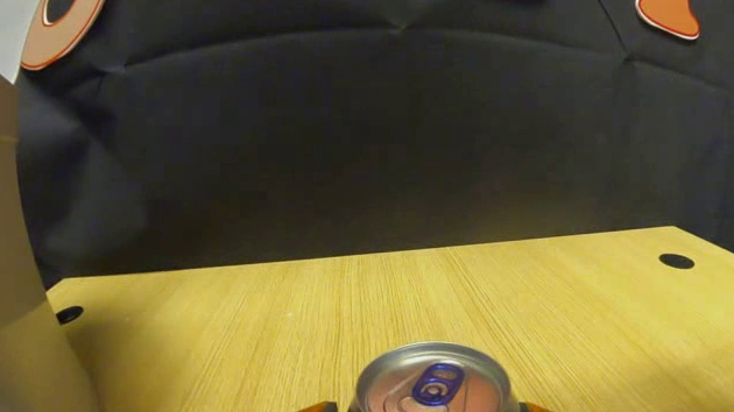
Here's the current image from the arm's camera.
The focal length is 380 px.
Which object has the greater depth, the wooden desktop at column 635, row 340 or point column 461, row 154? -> My answer is point column 461, row 154.
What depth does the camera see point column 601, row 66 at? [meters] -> Close to 0.416 m.
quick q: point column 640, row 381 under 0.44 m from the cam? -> yes
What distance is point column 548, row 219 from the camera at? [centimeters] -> 50.9 cm from the camera.
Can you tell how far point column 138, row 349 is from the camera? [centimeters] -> It's roughly 32.0 cm from the lens.
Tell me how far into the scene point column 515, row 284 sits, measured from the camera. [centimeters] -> Its depth is about 39.5 cm.
